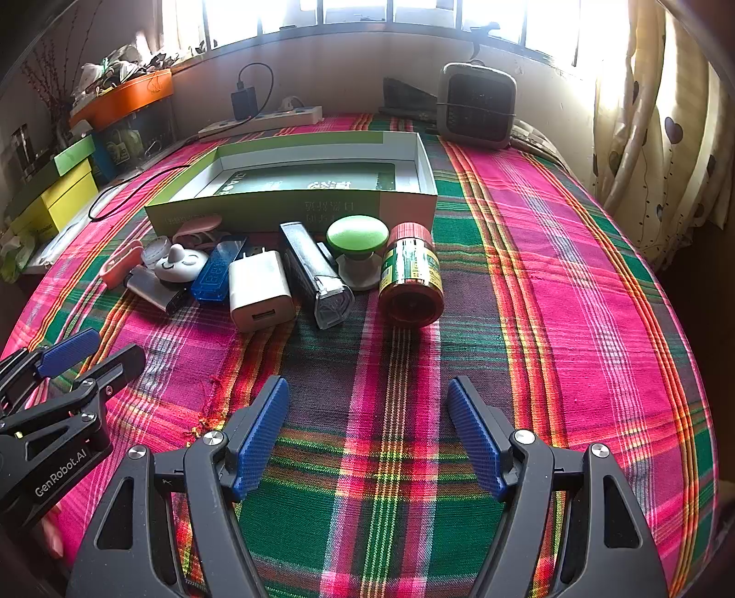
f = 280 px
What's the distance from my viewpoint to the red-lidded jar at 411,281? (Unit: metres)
0.124 metres
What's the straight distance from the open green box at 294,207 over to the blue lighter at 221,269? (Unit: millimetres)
65 millimetres
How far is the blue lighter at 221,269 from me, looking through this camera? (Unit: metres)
0.157 metres
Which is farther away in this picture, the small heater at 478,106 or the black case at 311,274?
The small heater
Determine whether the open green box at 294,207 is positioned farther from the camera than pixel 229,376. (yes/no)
Yes
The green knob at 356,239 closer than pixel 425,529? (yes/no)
No
